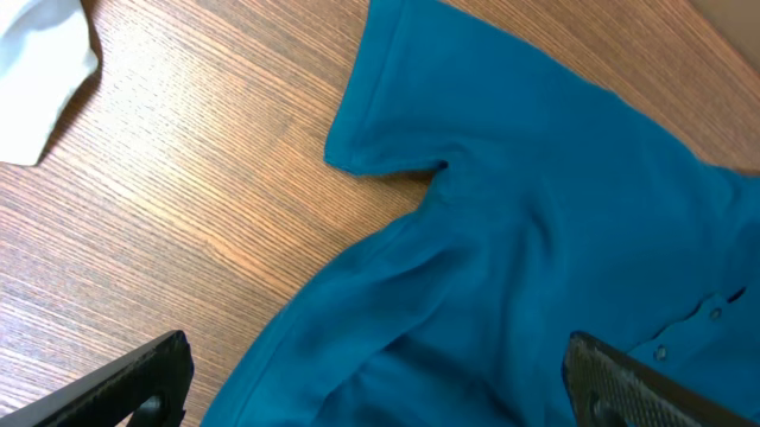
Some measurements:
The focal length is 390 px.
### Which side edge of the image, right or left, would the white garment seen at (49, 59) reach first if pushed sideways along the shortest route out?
Left

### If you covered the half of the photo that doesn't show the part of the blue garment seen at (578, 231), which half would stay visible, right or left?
Right

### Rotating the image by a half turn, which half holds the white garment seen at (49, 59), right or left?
Right

